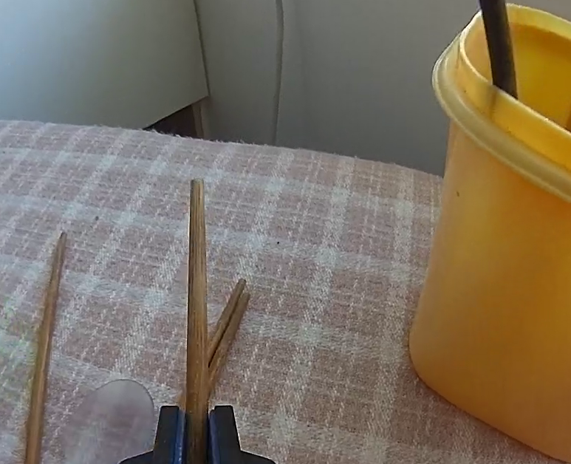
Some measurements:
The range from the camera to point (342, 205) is 26.9 cm.
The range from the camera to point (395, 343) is 20.9 cm.
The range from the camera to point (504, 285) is 12.3 cm.
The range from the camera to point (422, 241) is 25.2 cm.
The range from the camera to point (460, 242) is 13.4 cm.
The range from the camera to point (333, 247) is 24.7 cm.
